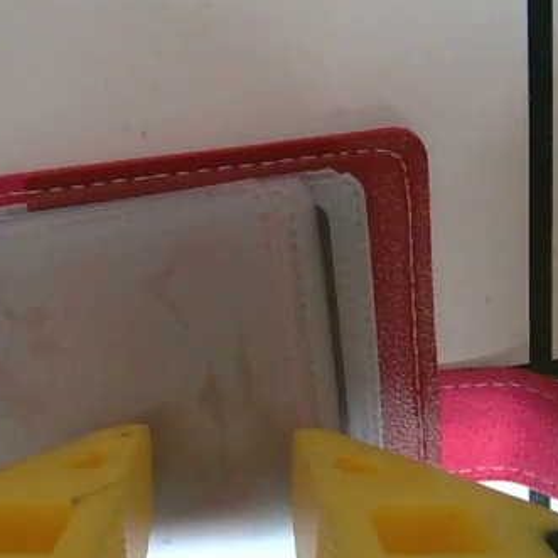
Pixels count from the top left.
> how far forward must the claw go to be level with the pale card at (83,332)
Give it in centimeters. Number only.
0.5
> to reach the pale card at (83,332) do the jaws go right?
No
